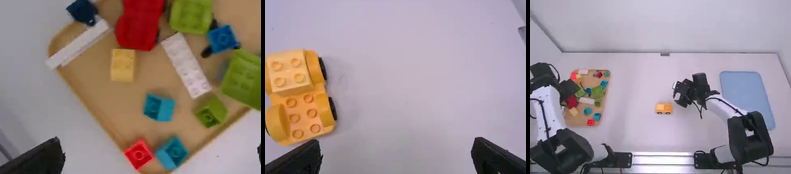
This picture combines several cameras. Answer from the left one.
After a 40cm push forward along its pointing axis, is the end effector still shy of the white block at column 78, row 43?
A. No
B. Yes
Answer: A. No
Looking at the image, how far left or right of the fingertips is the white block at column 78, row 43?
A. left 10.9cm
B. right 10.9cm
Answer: A. left 10.9cm
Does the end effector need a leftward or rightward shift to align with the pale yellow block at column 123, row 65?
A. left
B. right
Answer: A. left
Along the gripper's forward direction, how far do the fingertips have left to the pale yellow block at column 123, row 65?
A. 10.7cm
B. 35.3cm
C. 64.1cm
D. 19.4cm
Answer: D. 19.4cm
